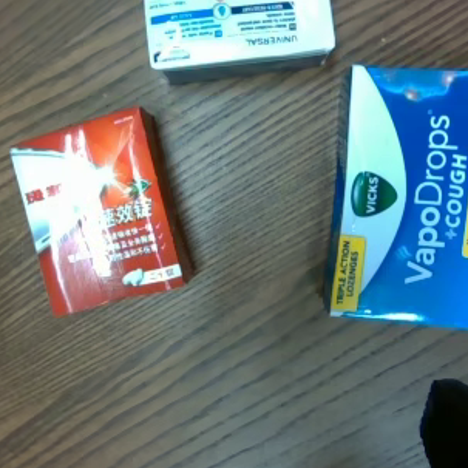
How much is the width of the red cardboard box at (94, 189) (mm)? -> 70 millimeters, roughly.
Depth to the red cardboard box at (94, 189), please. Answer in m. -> I'd estimate 0.237 meters.
